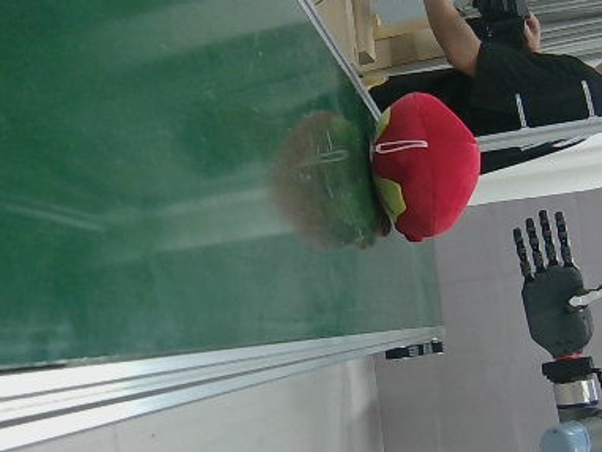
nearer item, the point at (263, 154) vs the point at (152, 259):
The point at (152, 259)
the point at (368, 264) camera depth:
69.5 cm
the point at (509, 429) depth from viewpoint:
158.4 cm
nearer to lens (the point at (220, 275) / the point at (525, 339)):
The point at (220, 275)
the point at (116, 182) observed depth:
23.4 cm
